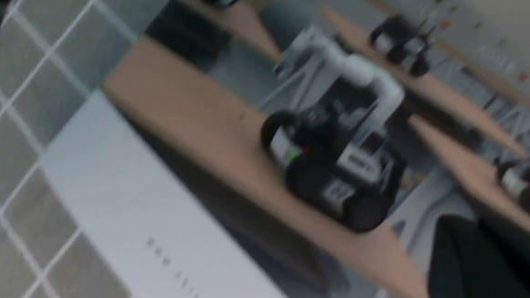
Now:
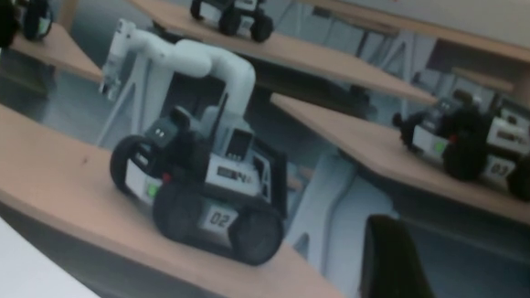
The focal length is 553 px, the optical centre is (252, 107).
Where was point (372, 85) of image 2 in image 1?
[486, 132]
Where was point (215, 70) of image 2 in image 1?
[373, 85]
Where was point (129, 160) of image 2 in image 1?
[280, 128]
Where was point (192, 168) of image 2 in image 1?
[330, 145]
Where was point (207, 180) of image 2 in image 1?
[339, 161]
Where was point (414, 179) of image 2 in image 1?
[496, 204]
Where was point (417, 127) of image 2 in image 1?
[509, 169]
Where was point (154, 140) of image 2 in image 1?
[306, 119]
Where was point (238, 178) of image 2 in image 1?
[364, 167]
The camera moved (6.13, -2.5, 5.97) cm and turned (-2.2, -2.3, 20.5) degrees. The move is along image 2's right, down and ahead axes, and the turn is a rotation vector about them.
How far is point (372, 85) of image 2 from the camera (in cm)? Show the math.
In image 1: (486, 132)
Lens distortion: small
Without the rotation = (486, 132) rotated by (2.2, 2.3, -20.5) degrees = (503, 22)
Parallax in x = 503 - 372 = 131 px
Pixels from centre = 503 - 252 = 251 px
Depth = (focal length * move right - pixels from centre * move ahead) / parallax = (553 * 6.13 - 251 * 5.97) / 131 = (3389.89 - 1498.47) / 131 = 1891.42 / 131 = 14.4 cm
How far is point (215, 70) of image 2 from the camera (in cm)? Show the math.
In image 1: (373, 85)
Lens distortion: small
Without the rotation = (373, 85) rotated by (2.2, 2.3, -20.5) degrees = (377, 18)
Parallax in x = 377 - 215 = 162 px
Pixels from centre = 377 - 252 = 125 px
Depth = (focal length * move right - pixels from centre * move ahead) / parallax = (553 * 6.13 - 125 * 5.97) / 162 = (3389.89 - 746.25) / 162 = 2643.64 / 162 = 16.3 cm
